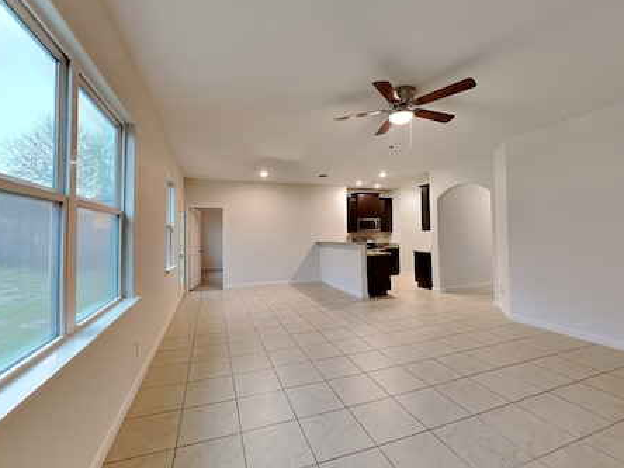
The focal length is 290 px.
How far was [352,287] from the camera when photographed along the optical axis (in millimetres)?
6064

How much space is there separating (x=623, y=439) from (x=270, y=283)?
603 centimetres

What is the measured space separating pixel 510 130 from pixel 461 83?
7.55ft

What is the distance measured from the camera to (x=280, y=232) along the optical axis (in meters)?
7.22

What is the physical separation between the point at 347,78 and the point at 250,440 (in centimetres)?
287

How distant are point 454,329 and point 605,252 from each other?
1857mm

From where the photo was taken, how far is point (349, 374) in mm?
2732

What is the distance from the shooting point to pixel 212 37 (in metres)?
1.96

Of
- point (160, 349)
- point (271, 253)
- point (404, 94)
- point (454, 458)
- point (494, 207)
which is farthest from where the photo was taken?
point (271, 253)

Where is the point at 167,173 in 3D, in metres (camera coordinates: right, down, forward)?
(-2.06, -0.86, 3.94)

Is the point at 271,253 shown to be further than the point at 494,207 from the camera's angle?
Yes

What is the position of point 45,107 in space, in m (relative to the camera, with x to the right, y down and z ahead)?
(-1.26, -0.60, 1.27)

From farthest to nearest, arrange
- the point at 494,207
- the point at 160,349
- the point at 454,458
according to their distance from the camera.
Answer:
the point at 494,207, the point at 160,349, the point at 454,458

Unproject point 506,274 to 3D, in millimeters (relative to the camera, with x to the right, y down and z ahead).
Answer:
(2959, 615, 4589)

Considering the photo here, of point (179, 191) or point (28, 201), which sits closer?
point (28, 201)

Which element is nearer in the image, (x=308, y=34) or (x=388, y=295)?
(x=308, y=34)

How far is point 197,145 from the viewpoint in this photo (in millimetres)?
4172

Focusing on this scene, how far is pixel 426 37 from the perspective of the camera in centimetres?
206

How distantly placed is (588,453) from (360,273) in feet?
13.1

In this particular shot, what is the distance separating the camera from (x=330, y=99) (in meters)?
2.88

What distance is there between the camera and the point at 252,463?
170cm

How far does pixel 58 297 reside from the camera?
1.39m

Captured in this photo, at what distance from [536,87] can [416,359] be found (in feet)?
9.52
